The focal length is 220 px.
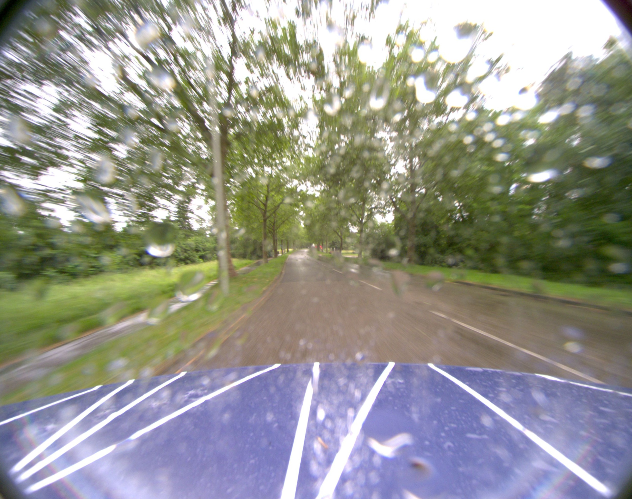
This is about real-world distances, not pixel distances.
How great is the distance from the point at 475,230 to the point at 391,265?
15.1m

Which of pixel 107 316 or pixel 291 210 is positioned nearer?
pixel 107 316

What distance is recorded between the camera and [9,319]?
27.6 feet

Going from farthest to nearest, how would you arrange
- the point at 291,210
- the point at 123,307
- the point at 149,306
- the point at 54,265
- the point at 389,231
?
the point at 389,231 → the point at 291,210 → the point at 54,265 → the point at 149,306 → the point at 123,307

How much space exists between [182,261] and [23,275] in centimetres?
1879

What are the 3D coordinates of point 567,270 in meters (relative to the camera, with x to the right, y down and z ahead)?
(15.13, 1.10, 13.39)

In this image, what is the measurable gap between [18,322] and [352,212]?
34.4 meters

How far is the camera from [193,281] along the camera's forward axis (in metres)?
20.4

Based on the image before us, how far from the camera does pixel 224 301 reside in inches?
242

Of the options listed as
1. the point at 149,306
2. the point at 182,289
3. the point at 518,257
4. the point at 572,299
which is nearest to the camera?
the point at 572,299

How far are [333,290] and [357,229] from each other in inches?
1223

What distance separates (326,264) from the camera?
21.2m

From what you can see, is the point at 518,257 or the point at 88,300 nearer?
the point at 88,300

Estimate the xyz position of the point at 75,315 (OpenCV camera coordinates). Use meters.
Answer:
(-10.65, 2.81, 9.78)

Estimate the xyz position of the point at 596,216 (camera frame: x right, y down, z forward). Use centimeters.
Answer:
(1188, -151, 943)

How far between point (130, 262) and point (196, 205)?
85.0ft

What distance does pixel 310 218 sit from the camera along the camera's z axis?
49968mm

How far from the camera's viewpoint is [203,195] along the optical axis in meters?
7.02

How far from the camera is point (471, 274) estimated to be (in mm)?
10485

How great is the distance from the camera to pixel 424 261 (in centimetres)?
2622

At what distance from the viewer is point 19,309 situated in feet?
34.1

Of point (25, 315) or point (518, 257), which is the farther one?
point (518, 257)

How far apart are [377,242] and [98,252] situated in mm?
35853
